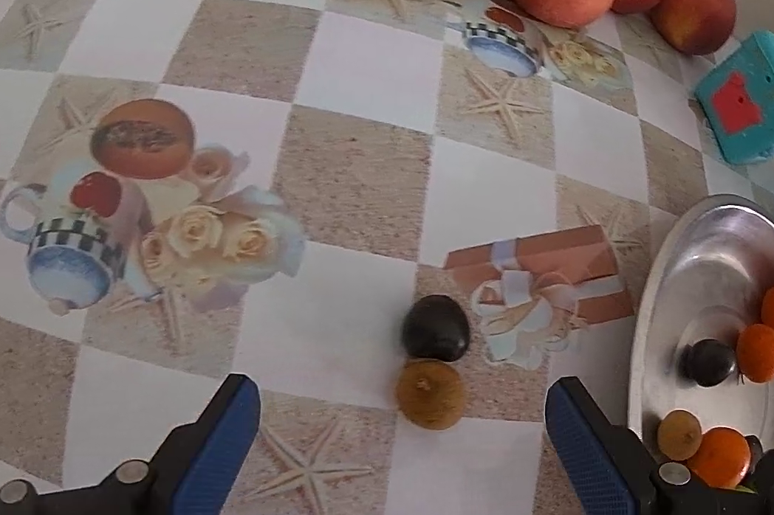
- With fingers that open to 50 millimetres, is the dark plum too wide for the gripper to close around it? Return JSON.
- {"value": false}
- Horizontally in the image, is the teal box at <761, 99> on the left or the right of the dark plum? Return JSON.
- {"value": "right"}
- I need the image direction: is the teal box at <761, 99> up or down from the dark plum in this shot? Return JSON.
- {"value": "up"}
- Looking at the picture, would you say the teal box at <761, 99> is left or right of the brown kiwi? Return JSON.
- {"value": "right"}
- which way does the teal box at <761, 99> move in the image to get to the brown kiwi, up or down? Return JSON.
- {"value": "down"}
